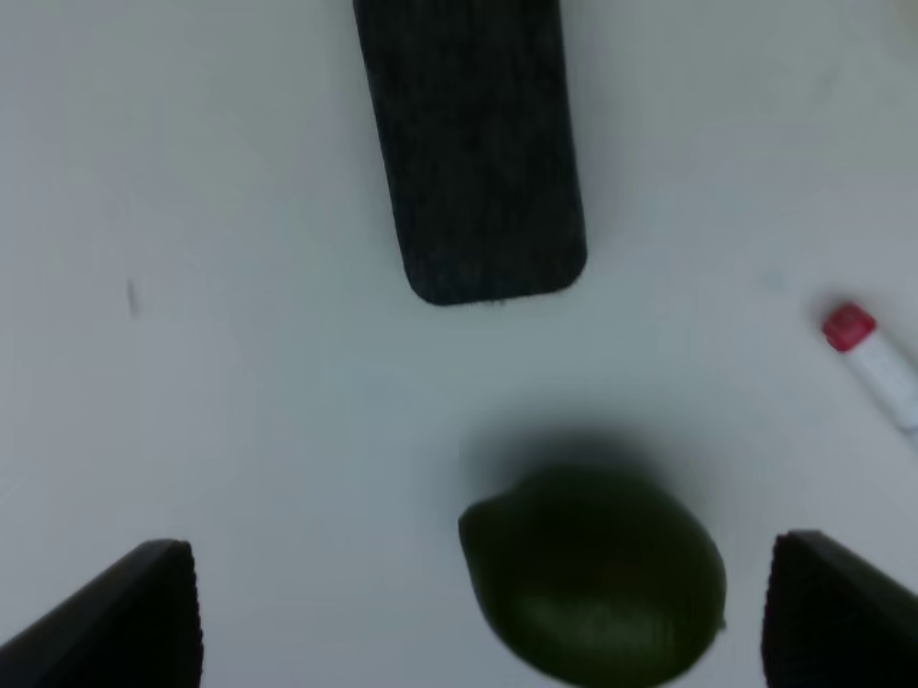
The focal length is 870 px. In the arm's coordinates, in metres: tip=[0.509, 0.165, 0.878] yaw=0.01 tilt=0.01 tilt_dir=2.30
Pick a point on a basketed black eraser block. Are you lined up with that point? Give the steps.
Basketed black eraser block: at (466, 72)
Going straight down, the gripper lands at: (477, 269)
Offset right in the image ≈ -0.002 m
Offset up in the image ≈ 0.054 m
Image right, in the arm's axes = (cos(yaw), sin(yaw)) = (cos(0.01), sin(0.01)) = (1.000, 0.010)
Image up, in the arm's axes = (-sin(yaw), cos(yaw)) = (-0.010, 1.000)
Move = offset right × image right + offset up × image up = -0.002 × (1.000, 0.010) + 0.054 × (-0.010, 1.000) = (-0.003, 0.054) m
Target = tip + move = (0.509, 0.165) + (-0.003, 0.054) = (0.506, 0.219) m
Length of the move = √((-0.003)² + 0.054²) = 0.054 m
Lined up (within 0.02 m)? 0.054 ≥ 0.02, so no
